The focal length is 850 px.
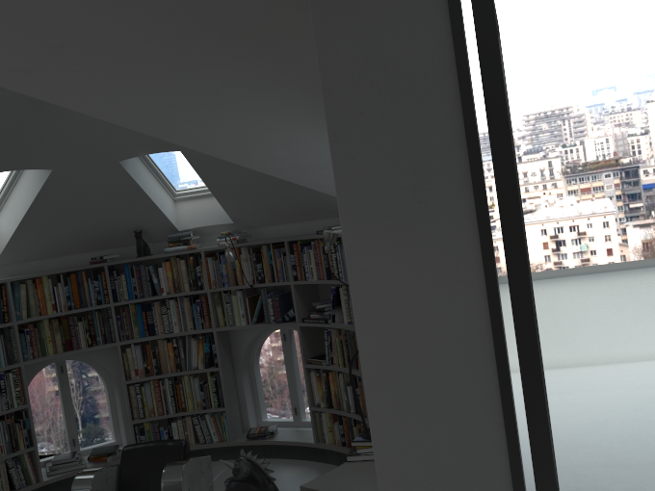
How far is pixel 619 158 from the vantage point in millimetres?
18881

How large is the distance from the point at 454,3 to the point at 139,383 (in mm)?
5896

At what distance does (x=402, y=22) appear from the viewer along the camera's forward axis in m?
3.24

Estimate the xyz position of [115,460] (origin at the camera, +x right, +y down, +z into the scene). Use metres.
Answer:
(-2.03, 2.05, 8.05)

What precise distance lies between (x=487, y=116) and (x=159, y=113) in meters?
1.70

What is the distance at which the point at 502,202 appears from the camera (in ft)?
10.6

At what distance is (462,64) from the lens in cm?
319

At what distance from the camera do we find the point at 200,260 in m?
8.10

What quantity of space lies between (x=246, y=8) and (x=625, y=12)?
17005mm

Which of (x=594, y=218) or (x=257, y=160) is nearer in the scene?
(x=257, y=160)

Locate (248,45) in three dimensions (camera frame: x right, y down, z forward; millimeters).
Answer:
(-340, -852, 3642)

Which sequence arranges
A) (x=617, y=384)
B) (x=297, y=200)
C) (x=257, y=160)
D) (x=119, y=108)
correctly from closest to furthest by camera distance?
(x=119, y=108), (x=257, y=160), (x=617, y=384), (x=297, y=200)

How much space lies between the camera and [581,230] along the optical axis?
19.4m

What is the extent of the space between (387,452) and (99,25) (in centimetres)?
207

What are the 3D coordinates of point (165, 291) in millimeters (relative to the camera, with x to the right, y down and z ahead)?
(-1558, 439, 8138)

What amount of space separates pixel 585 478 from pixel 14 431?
17.0ft

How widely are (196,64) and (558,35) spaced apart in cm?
1685

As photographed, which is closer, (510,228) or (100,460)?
(510,228)

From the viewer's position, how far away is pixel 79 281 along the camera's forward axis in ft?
26.2

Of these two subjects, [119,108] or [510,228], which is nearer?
[510,228]

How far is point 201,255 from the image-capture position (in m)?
8.05

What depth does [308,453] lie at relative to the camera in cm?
778

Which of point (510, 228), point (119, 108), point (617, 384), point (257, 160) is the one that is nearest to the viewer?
point (510, 228)
